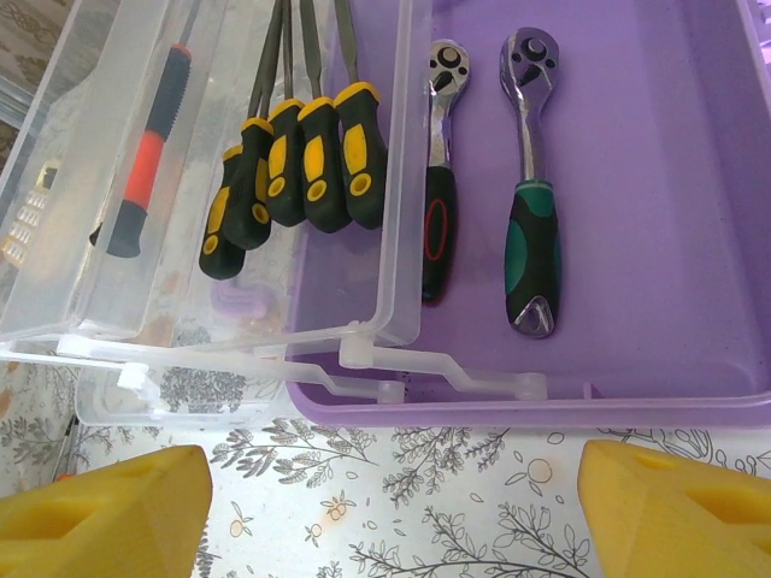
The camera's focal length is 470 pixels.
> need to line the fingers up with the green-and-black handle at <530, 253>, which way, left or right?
Right
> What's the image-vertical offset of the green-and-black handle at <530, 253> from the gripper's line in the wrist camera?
Up by 4 mm
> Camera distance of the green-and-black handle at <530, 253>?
190 mm
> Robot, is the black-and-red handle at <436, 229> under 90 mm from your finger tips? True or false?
False
